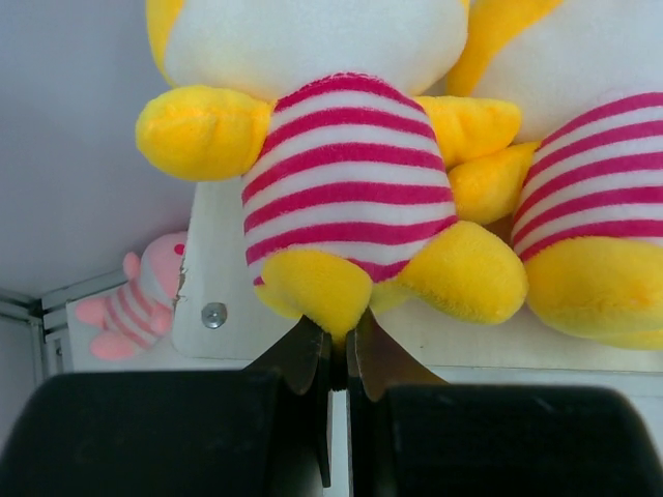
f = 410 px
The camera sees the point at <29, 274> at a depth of 51.1 centimetres.
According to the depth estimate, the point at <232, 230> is 19.8 centimetres from the camera.
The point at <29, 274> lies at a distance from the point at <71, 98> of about 31.3 centimetres.
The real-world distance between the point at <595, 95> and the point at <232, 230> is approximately 16.1 centimetres.
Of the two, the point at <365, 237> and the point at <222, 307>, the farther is the point at <222, 307>.
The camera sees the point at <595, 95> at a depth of 14.4 centimetres.
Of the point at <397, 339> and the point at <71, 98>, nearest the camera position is the point at <397, 339>.
